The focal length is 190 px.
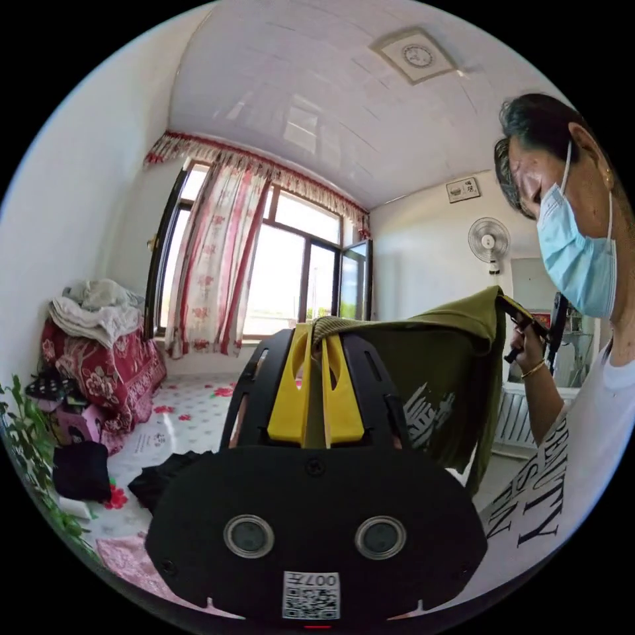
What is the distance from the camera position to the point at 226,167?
73.21 inches

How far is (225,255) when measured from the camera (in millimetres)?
2119

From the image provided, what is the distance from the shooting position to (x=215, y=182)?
1827mm

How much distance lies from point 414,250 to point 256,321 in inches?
110.02

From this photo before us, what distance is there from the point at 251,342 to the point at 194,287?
1054 millimetres

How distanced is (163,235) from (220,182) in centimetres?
103.6

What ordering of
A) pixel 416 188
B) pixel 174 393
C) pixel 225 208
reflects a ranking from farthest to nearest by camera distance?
pixel 416 188, pixel 225 208, pixel 174 393

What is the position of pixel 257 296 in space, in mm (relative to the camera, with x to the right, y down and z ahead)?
(-889, -387, 2587)

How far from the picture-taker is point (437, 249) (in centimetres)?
245.3

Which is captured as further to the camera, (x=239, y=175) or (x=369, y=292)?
(x=369, y=292)

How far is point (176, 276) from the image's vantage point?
172.7cm

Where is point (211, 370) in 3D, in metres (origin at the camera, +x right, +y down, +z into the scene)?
(-1.383, 0.618, 2.121)

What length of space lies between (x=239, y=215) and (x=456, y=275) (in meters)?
3.208

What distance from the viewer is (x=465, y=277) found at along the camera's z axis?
7.077ft

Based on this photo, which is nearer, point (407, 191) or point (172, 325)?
point (172, 325)

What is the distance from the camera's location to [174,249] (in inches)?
73.03

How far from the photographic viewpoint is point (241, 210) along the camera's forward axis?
84.79 inches

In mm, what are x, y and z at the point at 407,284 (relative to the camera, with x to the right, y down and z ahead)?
(1486, -648, 2873)

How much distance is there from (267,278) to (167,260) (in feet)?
4.756

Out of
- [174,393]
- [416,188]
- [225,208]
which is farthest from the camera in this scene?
[416,188]

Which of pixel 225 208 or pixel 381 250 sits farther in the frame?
pixel 381 250

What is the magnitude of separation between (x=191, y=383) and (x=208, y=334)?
0.633m

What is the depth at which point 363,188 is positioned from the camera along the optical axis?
9.454ft
